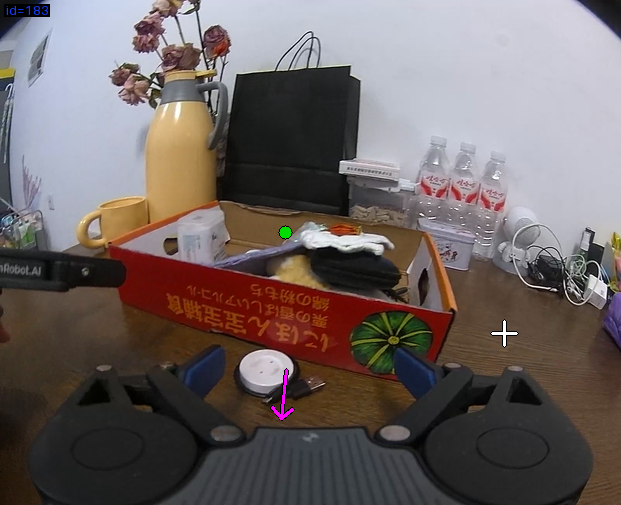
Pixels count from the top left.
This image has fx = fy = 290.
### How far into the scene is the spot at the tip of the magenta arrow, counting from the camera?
It's about 17.9 cm away.

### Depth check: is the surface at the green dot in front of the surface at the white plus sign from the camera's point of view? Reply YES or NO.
NO.

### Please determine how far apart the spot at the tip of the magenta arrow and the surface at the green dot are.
30.7 cm

